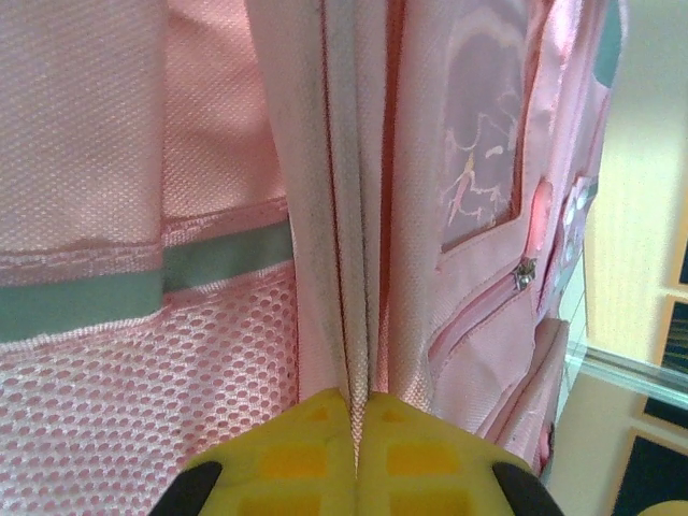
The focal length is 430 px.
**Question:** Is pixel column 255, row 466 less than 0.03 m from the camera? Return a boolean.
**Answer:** false

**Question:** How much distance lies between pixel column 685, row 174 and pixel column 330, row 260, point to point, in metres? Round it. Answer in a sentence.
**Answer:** Measured in 3D, the distance from pixel column 685, row 174 to pixel column 330, row 260 is 0.53 m.

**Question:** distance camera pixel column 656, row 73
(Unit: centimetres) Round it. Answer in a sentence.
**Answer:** In camera coordinates, pixel column 656, row 73 has a depth of 40 cm.

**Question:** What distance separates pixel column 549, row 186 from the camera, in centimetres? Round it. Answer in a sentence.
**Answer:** The range from the camera to pixel column 549, row 186 is 31 cm.

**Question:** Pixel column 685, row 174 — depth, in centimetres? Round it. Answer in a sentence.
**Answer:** Pixel column 685, row 174 has a depth from the camera of 46 cm.

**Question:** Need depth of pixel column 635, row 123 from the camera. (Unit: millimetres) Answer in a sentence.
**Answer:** Relative to the camera, pixel column 635, row 123 sits at a depth of 441 mm.

